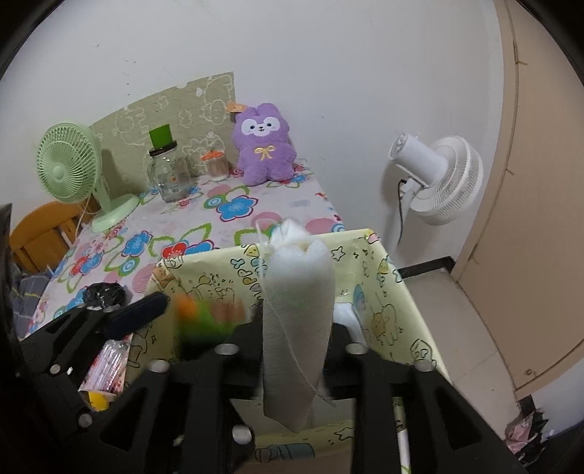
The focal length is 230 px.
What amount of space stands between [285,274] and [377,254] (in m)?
0.13

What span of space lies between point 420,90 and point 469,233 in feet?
2.59

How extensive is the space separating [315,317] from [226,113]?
0.61 meters

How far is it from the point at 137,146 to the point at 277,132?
1.379 feet

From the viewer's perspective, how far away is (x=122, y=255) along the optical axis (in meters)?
0.35

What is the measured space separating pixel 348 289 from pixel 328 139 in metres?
0.53

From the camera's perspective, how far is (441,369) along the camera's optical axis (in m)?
0.09

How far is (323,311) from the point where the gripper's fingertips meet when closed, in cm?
6.8

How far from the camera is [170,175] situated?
44.7 cm

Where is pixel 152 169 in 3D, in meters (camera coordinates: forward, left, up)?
(0.437, 0.326, 0.191)

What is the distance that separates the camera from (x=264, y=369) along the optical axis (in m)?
0.07

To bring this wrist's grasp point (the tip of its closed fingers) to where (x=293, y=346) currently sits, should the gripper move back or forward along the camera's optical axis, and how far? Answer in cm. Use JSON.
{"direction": "back", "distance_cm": 6.4}

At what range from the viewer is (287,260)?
2.48 inches

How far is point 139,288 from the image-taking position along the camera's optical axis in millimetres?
287

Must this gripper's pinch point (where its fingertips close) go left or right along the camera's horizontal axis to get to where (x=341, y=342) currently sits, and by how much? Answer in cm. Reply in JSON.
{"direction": "right", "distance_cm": 2.0}

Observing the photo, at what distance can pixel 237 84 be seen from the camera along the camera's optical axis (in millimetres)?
454

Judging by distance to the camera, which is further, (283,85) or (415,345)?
(283,85)

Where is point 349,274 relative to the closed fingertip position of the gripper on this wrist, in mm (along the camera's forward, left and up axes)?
(78, -55, 14)

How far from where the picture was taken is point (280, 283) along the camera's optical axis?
0.06 m

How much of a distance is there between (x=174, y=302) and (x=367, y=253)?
177 mm

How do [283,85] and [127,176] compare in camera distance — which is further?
[127,176]

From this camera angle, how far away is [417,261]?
105.9 centimetres

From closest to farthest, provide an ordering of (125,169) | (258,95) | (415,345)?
(415,345)
(258,95)
(125,169)

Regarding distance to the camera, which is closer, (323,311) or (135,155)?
(323,311)

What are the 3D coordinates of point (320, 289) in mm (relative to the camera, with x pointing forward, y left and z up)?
(63, -9, -11)

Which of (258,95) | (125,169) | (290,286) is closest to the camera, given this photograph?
(290,286)

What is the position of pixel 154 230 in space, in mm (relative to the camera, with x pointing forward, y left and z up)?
(404, 281, 41)
